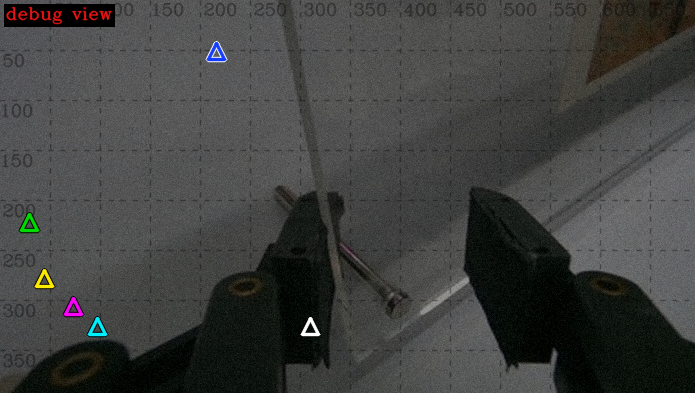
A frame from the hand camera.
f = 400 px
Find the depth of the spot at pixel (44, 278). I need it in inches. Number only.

4.8

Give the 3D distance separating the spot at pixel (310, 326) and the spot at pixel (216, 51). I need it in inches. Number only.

6.0

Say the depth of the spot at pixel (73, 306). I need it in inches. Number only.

4.6

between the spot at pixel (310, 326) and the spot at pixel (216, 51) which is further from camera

spot at pixel (216, 51)

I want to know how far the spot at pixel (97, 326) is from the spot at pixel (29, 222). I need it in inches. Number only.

1.7

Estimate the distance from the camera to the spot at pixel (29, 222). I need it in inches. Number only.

5.1

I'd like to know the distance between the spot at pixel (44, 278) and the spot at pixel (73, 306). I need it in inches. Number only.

0.5

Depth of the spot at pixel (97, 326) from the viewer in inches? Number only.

4.6

